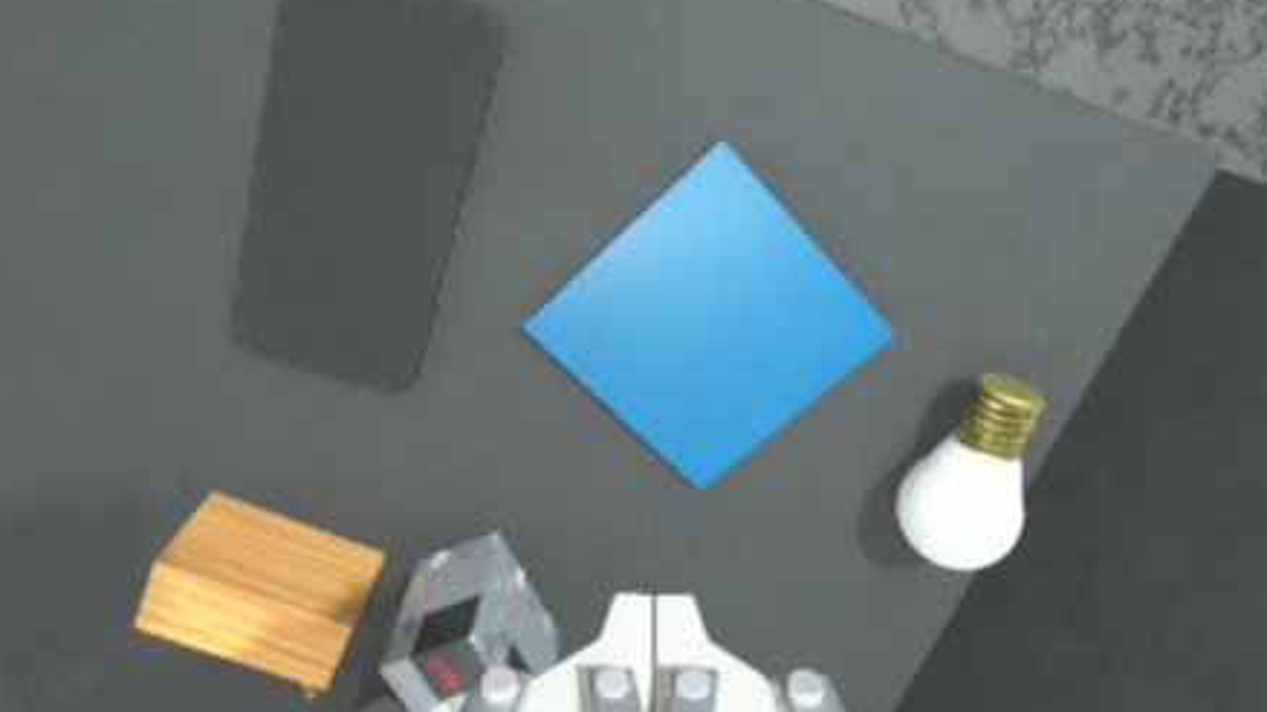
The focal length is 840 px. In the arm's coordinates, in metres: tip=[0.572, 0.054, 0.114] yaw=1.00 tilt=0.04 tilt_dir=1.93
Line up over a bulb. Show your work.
Bulb: at (973, 479)
Where the gripper would land: (643, 264)
Gap right in the image ≈ 0.124 m
Gap up in the image ≈ -0.075 m
Image right, in the arm's axes = (cos(yaw), sin(yaw)) = (cos(1.00), sin(1.00)) = (0.540, 0.841)
Image up, in the arm's axes = (-sin(yaw), cos(yaw)) = (-0.841, 0.540)
Move = gap right × image right + gap up × image up = 0.124 × (0.540, 0.841) + (-0.075) × (-0.841, 0.540) = (0.130, 0.064) m
New position = tip + move = (0.572, 0.054) + (0.130, 0.064) = (0.702, 0.118) m
Distance to move = √(0.130² + 0.064²) = 0.145 m
Lined up before the move (within 0.02 m)? 0.145 ≥ 0.02, so no
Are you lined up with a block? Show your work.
Block: at (258, 588)
Where the gripper would land: (643, 264)
Gap right in the image ≈ -0.147 m
Gap up in the image ≈ -0.118 m
Image right, in the arm's axes = (cos(yaw), sin(yaw)) = (cos(1.00), sin(1.00)) = (0.540, 0.841)
Image up, in the arm's axes = (-sin(yaw), cos(yaw)) = (-0.841, 0.540)
Move = gap right × image right + gap up × image up = -0.147 × (0.540, 0.841) + (-0.118) × (-0.841, 0.540) = (0.020, -0.187) m
New position = tip + move = (0.572, 0.054) + (0.020, -0.187) = (0.592, -0.133) m
Distance to move = √(0.020² + (-0.187)²) = 0.188 m
Lined up (within 0.02 m)? 0.188 ≥ 0.02, so no
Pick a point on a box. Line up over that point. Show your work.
Box: at (464, 632)
Where the gripper would land: (643, 264)
Gap right in the image ≈ -0.066 m
Gap up in the image ≈ -0.125 m
Image right, in the arm's axes = (cos(yaw), sin(yaw)) = (cos(1.00), sin(1.00)) = (0.540, 0.841)
Image up, in the arm's axes = (-sin(yaw), cos(yaw)) = (-0.841, 0.540)
Move = gap right × image right + gap up × image up = -0.066 × (0.540, 0.841) + (-0.125) × (-0.841, 0.540) = (0.069, -0.123) m
New position = tip + move = (0.572, 0.054) + (0.069, -0.123) = (0.641, -0.069) m
Distance to move = √(0.069² + (-0.123)²) = 0.141 m
Lined up before the move (within 0.02 m)? 0.141 ≥ 0.02, so no
